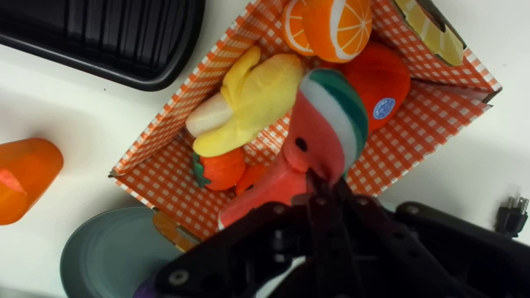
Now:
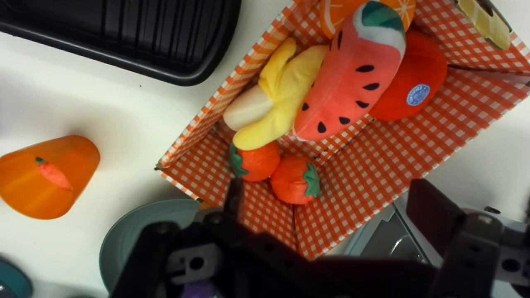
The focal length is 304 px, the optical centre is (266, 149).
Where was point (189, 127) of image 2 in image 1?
[142, 134]
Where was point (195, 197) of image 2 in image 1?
[151, 206]
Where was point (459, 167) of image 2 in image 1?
[426, 180]
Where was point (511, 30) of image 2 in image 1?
[466, 47]
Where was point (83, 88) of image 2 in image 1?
[45, 90]
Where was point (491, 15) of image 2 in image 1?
[443, 30]
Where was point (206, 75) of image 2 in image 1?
[171, 81]
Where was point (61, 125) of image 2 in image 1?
[22, 127]
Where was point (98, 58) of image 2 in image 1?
[59, 60]
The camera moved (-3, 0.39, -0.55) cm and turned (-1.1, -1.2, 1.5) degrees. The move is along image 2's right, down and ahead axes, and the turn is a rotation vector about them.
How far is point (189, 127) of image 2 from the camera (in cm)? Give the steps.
Same point in image 1: (142, 134)
Lens distortion: small
Without the rotation = (142, 134) rotated by (1.1, 1.2, -1.5) degrees = (149, 131)
Parallax in x = 149 - 189 = -40 px
Pixels from centre = 149 - 266 = -117 px
Depth = (focal length * move right - pixels from centre * move ahead) / parallax = (304 * (-3) - (-117) * (-0.55)) / (-40) = (-912 - 64.35) / (-40) = -976.35 / (-40) = 24.4 cm
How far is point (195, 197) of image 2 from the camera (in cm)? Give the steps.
Same point in image 1: (151, 206)
Lens distortion: small
Without the rotation = (151, 206) rotated by (1.1, 1.2, -1.5) degrees = (160, 202)
Parallax in x = 160 - 195 = -35 px
Pixels from centre = 160 - 266 = -106 px
Depth = (focal length * move right - pixels from centre * move ahead) / parallax = (304 * (-3) - (-106) * (-0.55)) / (-35) = (-912 - 58.3) / (-35) = -970.3 / (-35) = 27.7 cm
